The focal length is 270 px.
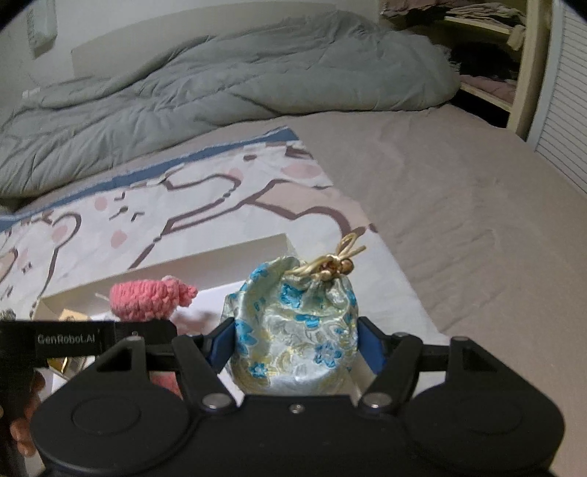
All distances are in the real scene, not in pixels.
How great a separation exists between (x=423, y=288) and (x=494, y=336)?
0.105 meters

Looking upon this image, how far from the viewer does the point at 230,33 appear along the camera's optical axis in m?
0.728

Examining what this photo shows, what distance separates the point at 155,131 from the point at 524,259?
2.668ft

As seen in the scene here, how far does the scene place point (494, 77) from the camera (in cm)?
66.4

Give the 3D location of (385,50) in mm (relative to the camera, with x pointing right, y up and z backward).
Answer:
(290, 693, -700)

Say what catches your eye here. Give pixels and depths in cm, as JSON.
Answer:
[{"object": "box", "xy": [219, 252], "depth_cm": 26.0}, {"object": "silky drawstring pouch", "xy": [293, 326], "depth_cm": 12.0}, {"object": "beige sheet", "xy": [477, 219], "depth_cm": 36.7}, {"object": "crumpled grey-green duvet", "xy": [219, 95], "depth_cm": 59.3}, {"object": "doll", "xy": [150, 299], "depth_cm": 18.7}]

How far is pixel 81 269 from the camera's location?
307 mm

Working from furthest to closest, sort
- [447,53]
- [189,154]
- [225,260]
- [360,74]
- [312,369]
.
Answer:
[447,53] → [360,74] → [189,154] → [225,260] → [312,369]

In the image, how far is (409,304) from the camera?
24.1 cm

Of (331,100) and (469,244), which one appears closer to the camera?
(469,244)

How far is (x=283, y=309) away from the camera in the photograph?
0.126m

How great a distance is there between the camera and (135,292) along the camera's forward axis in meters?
0.186

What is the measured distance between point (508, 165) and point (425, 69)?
0.453m

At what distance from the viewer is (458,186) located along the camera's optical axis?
0.428m

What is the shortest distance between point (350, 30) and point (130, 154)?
0.897 meters

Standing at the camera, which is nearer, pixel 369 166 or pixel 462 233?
pixel 462 233

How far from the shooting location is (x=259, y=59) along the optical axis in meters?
0.718

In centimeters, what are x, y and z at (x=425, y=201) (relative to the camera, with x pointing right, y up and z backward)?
(20.2, 8.6, -40.2)
